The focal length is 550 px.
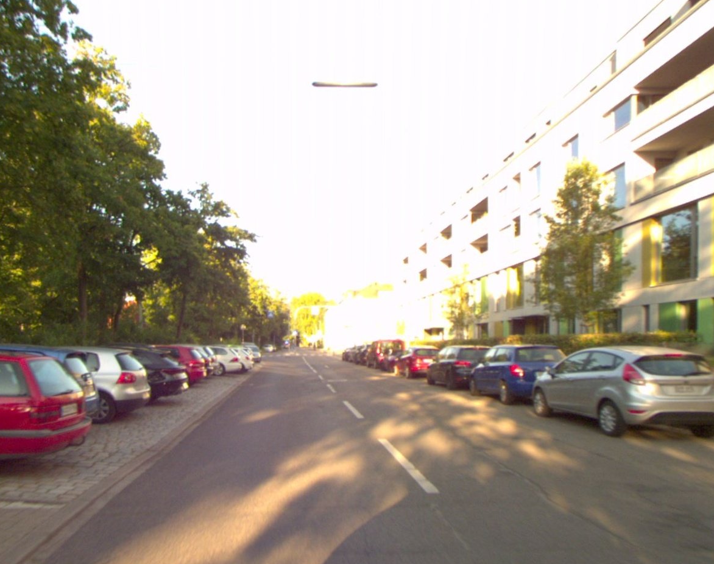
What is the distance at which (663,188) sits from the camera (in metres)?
25.4

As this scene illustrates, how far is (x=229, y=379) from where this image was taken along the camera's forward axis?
25.0 m

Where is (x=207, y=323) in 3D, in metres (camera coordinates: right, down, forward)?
(-12.88, 3.57, 45.43)

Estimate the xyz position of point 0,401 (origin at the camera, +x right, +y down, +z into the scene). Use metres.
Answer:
(-4.04, 1.33, 5.65)

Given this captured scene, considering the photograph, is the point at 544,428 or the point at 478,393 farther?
the point at 478,393

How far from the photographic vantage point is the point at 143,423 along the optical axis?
10.9m

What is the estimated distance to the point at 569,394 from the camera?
34.4ft

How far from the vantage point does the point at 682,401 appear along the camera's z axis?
883 centimetres

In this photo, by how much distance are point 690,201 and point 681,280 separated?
3083mm

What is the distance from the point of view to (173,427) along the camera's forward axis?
1090 centimetres

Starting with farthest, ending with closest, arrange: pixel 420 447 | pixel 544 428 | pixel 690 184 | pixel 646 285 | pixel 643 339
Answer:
1. pixel 646 285
2. pixel 690 184
3. pixel 643 339
4. pixel 544 428
5. pixel 420 447

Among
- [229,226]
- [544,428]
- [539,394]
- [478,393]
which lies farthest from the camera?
[229,226]

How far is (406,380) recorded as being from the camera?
22970 millimetres

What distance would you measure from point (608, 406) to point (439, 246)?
50447 millimetres

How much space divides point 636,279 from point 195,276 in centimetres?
1983

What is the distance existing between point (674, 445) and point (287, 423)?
21.7ft

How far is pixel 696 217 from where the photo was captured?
2382 centimetres

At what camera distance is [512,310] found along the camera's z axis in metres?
40.5

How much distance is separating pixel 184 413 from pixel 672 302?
20.5 metres

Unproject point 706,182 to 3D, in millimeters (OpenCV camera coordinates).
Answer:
(12470, -3418, 22909)

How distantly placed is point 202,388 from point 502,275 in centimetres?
2800

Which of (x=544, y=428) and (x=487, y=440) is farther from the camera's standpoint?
(x=544, y=428)
